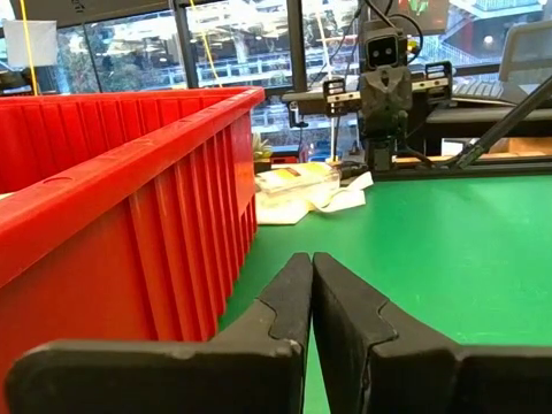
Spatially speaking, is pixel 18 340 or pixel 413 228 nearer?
pixel 18 340

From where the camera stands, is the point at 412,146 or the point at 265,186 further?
the point at 412,146

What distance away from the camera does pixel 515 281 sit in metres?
0.397

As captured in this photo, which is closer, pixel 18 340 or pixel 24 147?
pixel 18 340

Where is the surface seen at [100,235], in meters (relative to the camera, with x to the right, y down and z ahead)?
(-0.070, 0.011, 0.147)

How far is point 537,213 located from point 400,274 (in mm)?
267

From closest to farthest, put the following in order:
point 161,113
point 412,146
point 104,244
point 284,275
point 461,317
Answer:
point 284,275
point 104,244
point 461,317
point 161,113
point 412,146

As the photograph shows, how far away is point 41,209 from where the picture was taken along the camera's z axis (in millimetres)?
102

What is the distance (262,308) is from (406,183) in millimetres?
678

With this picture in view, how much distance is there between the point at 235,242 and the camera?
395 mm

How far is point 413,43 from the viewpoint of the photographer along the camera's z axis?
0.560 m

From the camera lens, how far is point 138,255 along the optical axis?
0.179 m

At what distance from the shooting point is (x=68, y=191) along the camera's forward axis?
0.371ft

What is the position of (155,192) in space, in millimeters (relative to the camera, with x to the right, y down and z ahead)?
(-63, -7, 194)

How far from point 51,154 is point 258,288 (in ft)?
1.310

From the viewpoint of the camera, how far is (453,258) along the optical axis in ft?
1.473

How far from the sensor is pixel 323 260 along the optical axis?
0.341 ft

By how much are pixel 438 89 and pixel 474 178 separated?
0.217 m

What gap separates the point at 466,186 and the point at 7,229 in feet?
2.286

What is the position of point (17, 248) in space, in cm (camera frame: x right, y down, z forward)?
(-6.7, 1.1, 9.4)

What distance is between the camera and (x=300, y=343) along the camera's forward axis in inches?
2.45

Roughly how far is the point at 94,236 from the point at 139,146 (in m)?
0.047

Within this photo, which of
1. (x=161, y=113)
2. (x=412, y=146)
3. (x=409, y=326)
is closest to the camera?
(x=409, y=326)
